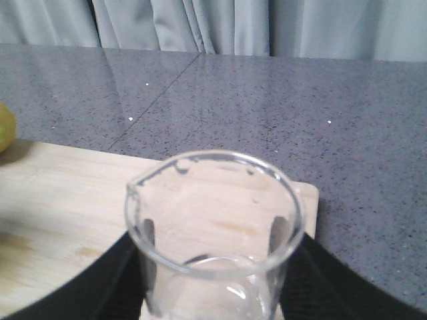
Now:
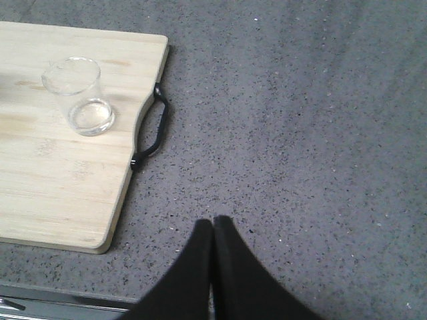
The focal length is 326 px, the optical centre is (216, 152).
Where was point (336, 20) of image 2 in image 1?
out of view
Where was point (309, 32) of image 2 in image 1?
out of view
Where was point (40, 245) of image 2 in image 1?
out of view
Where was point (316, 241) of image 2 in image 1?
out of view
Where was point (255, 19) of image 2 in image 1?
out of view
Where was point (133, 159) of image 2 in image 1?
out of view
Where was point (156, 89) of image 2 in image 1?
hidden
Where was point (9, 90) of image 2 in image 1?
[63, 264]
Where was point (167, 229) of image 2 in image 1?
out of view
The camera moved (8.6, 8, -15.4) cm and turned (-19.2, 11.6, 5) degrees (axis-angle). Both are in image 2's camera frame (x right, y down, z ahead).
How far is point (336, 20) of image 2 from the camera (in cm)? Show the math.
Match in image 1: out of view, so can't triangulate
Estimated depth: about 46.7 cm
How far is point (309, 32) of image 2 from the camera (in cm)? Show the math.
Match in image 1: out of view, so can't triangulate
Estimated depth: about 45.1 cm
